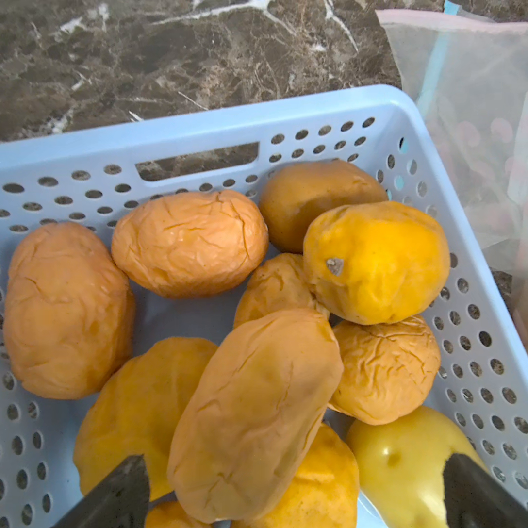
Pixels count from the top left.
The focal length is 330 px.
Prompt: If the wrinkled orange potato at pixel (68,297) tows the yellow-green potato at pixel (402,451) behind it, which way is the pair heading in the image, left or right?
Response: left

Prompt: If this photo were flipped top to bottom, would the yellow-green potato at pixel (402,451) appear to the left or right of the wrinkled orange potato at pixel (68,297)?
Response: right

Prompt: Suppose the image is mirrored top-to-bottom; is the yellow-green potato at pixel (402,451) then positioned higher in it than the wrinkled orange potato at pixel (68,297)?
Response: yes

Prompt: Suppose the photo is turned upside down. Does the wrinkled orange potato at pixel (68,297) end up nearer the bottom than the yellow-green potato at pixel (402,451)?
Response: yes

